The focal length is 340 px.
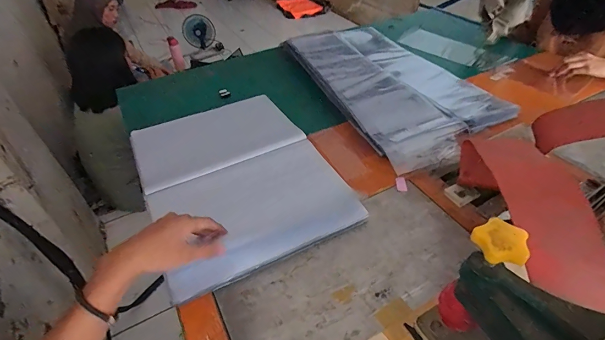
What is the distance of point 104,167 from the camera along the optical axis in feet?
5.295

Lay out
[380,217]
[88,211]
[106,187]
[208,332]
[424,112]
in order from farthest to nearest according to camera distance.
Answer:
[106,187]
[88,211]
[424,112]
[380,217]
[208,332]

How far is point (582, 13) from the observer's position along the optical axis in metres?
0.936

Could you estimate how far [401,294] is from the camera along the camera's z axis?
0.480 m

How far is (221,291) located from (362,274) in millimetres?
206

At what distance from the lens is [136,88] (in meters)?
0.961

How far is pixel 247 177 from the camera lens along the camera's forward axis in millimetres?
636

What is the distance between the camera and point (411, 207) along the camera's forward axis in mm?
596

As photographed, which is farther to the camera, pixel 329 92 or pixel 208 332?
pixel 329 92

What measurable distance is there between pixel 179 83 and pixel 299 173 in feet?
1.943

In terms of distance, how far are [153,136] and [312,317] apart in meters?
0.526

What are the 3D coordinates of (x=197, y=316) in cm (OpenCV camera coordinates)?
(-14.4, 20.1, 46.7)

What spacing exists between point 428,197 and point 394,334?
0.256 meters

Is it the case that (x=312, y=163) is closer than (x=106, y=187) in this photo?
Yes

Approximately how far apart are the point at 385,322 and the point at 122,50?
145.9 centimetres

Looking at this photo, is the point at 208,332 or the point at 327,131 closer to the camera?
the point at 208,332

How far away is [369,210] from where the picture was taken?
23.19 inches

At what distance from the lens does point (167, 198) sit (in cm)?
61.5

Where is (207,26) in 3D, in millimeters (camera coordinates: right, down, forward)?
(-739, -1116, 2656)

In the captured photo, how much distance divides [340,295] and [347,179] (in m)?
0.242

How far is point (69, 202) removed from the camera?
1.386m

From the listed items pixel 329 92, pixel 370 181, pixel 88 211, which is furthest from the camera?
pixel 88 211

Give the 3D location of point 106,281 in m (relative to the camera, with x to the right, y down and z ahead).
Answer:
(-0.224, 0.128, 0.391)
